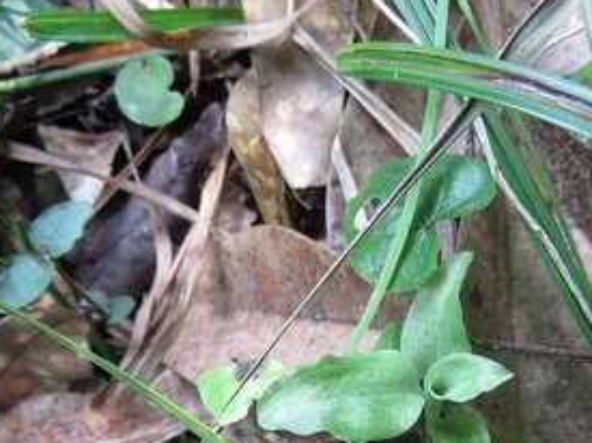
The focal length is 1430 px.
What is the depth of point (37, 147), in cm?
31.4
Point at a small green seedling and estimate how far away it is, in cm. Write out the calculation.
Pixel: (403, 386)
Endpoints: (259, 413), (504, 368)
Span in the image = sqrt((504 - 259)**2 + (413 - 368)**2) = 249 px
Actual span ~ 4.3 cm
Depth = focal length * actual span / span in the image = 1430 * 4.3 / 249 = 24.7 cm
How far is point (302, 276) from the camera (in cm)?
27.6
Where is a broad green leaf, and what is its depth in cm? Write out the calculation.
Pixel: (347, 398)
Endpoints: (259, 407), (423, 392)
Span in the image = sqrt((423 - 259)**2 + (407 - 392)**2) = 165 px
Actual span ~ 2.8 cm
Depth = focal length * actual span / span in the image = 1430 * 2.8 / 165 = 24.3 cm
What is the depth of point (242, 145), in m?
0.291
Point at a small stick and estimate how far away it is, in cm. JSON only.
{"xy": [573, 353], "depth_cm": 24.7}
